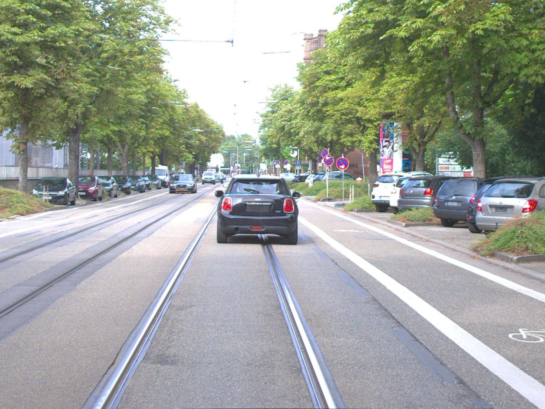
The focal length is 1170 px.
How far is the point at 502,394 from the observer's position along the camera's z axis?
8206 mm

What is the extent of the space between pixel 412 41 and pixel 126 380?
116ft

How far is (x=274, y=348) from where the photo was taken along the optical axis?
9933mm

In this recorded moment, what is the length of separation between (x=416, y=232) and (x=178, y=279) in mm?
15401

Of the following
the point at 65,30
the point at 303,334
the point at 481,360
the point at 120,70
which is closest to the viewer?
the point at 481,360

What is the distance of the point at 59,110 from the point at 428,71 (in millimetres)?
22029

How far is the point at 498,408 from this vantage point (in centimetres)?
773

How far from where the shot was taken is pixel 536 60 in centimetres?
3476

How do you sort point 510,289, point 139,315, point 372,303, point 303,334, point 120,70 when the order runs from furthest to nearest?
1. point 120,70
2. point 510,289
3. point 372,303
4. point 139,315
5. point 303,334

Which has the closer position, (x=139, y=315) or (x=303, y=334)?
(x=303, y=334)

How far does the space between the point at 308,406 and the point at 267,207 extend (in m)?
15.6

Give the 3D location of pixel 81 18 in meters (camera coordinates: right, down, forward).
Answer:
(-7.99, -7.69, 48.71)

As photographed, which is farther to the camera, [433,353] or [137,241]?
[137,241]

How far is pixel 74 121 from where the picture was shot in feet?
195

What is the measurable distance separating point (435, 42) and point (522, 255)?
1499cm

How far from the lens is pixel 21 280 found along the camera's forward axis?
51.0 ft

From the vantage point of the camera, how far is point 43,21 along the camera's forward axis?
47246 mm

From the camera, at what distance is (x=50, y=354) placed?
9509 millimetres

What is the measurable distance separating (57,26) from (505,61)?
1885 cm

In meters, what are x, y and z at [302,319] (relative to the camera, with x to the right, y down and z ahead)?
(0.31, 1.19, 12.21)

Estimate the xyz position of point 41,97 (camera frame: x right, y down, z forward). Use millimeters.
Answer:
(-9435, -4335, 47598)

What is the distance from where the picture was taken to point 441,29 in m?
41.5

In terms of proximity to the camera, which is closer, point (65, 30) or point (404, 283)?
point (404, 283)
